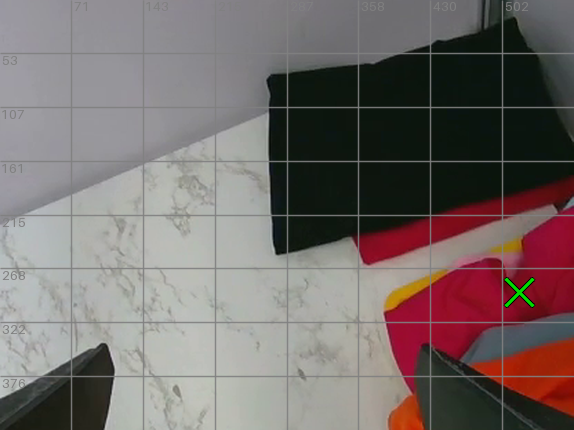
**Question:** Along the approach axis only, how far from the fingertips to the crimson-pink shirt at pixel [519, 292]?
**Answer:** 17.4 cm

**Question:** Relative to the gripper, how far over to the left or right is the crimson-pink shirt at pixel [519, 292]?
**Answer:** 19.1 cm to the right

